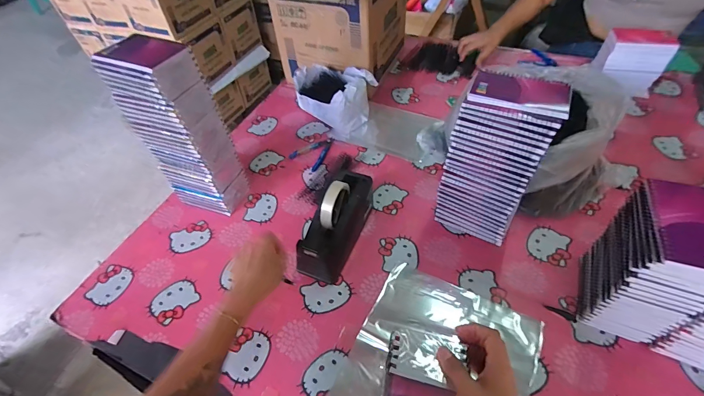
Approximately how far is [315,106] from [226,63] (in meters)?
1.589

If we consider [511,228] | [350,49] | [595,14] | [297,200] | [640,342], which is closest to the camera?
[640,342]

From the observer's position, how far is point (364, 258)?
2.226 ft

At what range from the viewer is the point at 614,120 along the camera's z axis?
25.67 inches

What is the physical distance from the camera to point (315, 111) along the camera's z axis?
0.923m

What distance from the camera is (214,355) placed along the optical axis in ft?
1.374

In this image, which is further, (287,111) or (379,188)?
(287,111)

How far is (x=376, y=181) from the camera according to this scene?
0.815 m

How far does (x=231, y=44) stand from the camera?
7.262 ft

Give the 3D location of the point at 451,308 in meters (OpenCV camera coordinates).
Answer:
(0.170, 0.189, 0.605)

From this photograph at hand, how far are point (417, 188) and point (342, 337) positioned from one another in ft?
1.209

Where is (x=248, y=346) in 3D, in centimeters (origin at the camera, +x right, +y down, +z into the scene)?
(-17.2, 24.7, 58.4)

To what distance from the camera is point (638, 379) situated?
0.521 m

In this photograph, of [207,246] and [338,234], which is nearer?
[338,234]

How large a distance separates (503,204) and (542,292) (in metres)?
0.170

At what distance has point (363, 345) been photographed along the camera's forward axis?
1.870ft

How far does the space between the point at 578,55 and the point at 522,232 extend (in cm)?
74.6

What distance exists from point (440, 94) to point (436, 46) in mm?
273

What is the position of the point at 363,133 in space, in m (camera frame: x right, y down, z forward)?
(0.030, -0.180, 0.983)

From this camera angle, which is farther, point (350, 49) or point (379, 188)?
point (350, 49)

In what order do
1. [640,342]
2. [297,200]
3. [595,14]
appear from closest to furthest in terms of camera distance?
[640,342] → [297,200] → [595,14]

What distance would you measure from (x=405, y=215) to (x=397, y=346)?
1.125 ft

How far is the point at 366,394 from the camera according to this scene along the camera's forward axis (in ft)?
1.742
